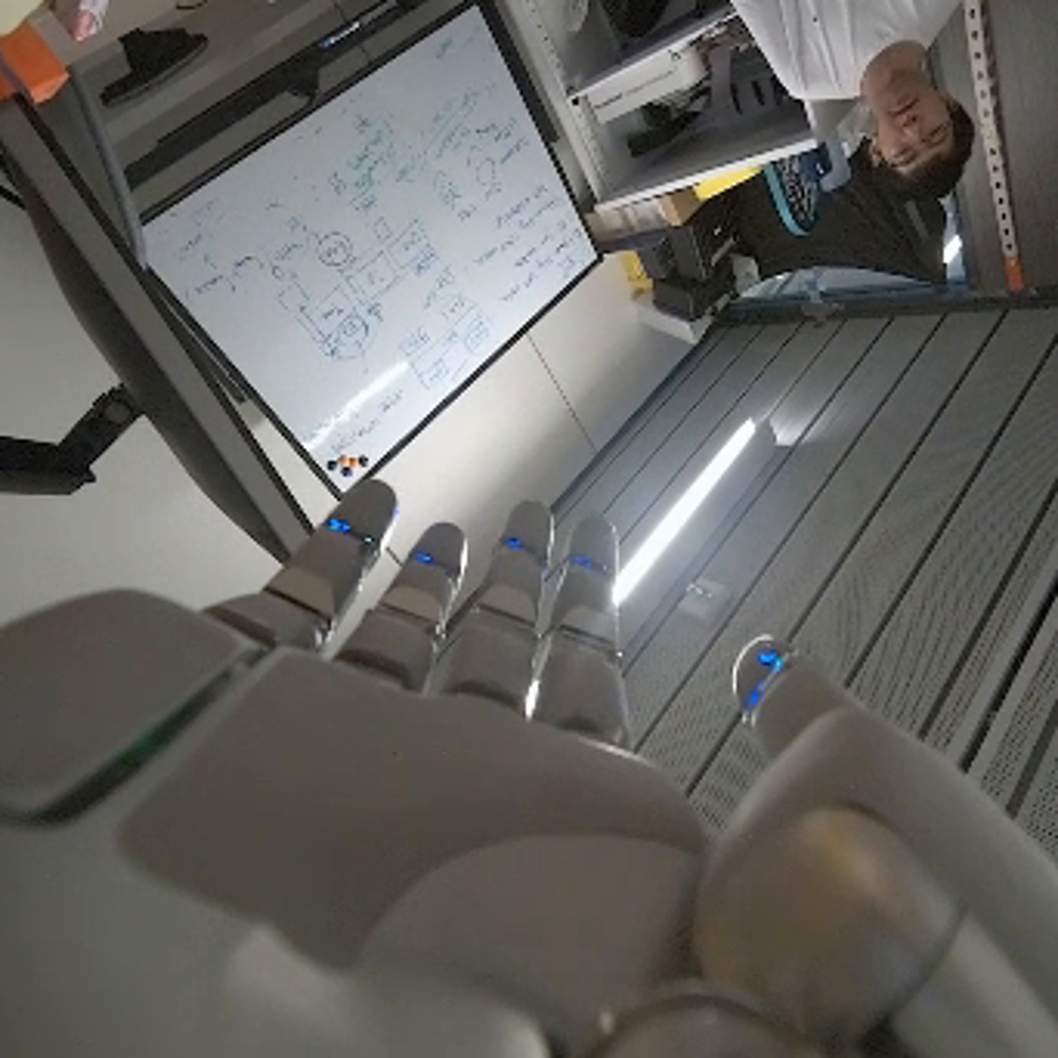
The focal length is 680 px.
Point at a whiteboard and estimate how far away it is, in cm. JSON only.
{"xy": [375, 249], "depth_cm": 185.3}
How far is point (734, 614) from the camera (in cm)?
183.3
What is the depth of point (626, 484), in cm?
247.7
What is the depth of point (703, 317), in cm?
257.7
